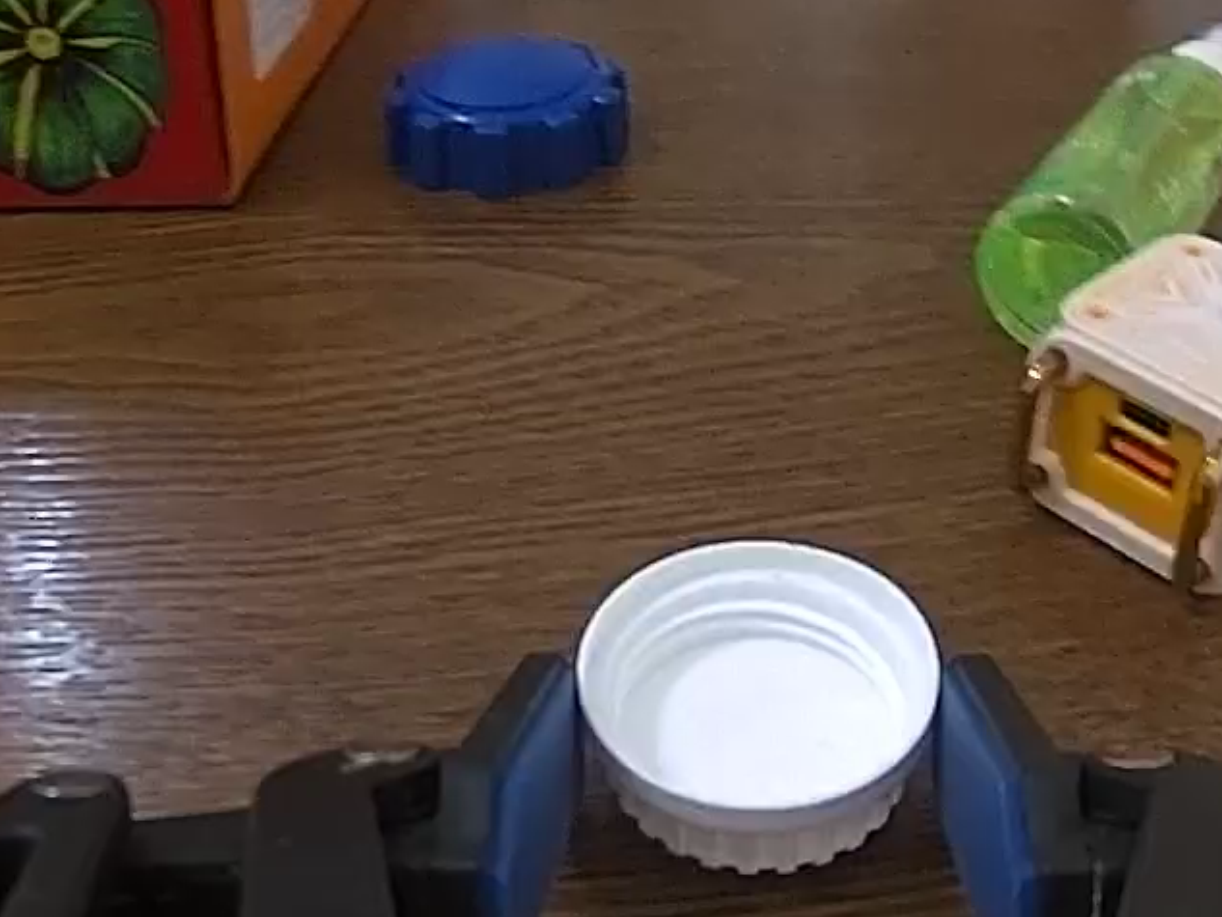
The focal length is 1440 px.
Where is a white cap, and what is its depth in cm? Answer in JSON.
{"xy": [761, 709], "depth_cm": 14.2}
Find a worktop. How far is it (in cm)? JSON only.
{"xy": [172, 506], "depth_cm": 21.0}
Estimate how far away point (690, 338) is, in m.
0.252
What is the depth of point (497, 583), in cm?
19.9
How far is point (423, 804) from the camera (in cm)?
9.8
